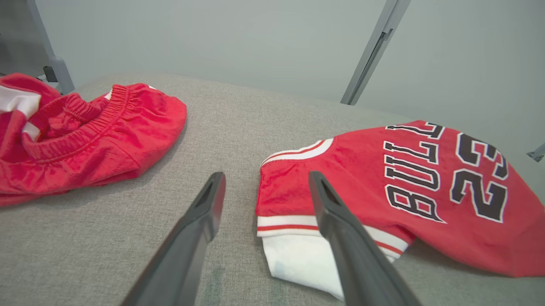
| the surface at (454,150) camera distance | 23 centimeters |
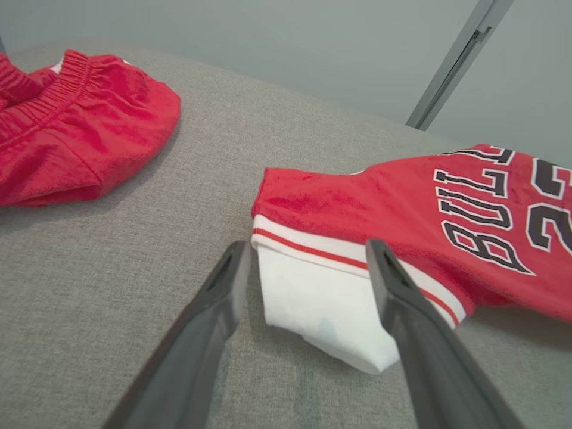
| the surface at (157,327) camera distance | 15 centimeters |
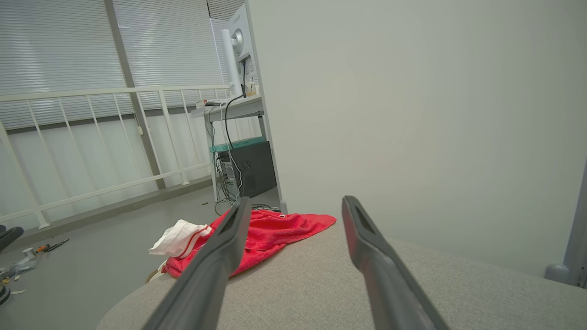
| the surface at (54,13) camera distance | 170 centimeters |
